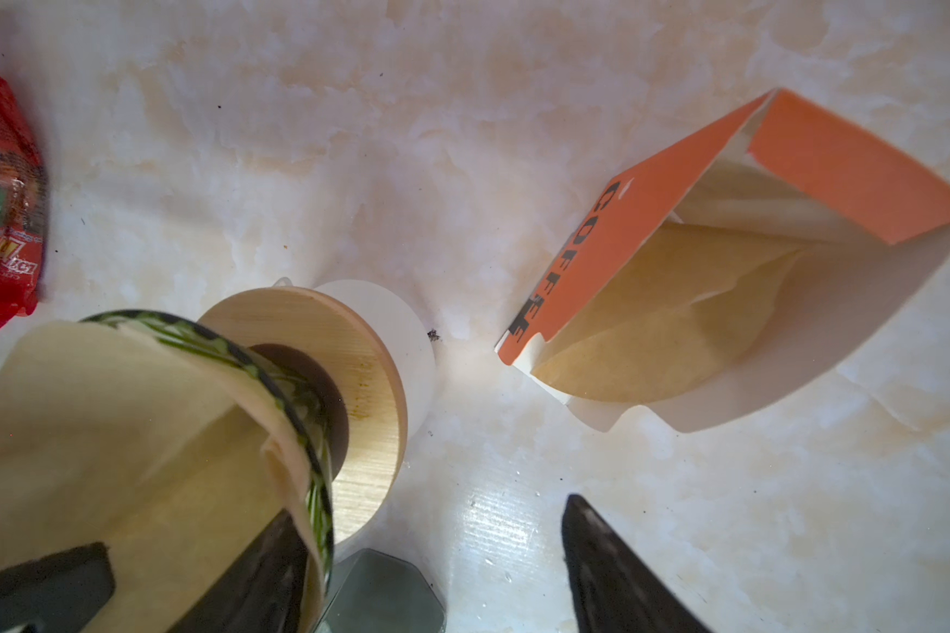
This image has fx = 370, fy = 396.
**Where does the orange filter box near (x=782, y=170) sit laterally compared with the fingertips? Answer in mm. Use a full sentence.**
In the left-right direction, the orange filter box is displaced from the claw by 90 mm to the right.

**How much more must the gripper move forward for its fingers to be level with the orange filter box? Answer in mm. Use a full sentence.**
The fingertips would draw even with the orange filter box after a forward move of 34 mm.

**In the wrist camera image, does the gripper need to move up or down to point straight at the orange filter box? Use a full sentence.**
Seen from the hand camera, aiming at the orange filter box calls for a shift up.

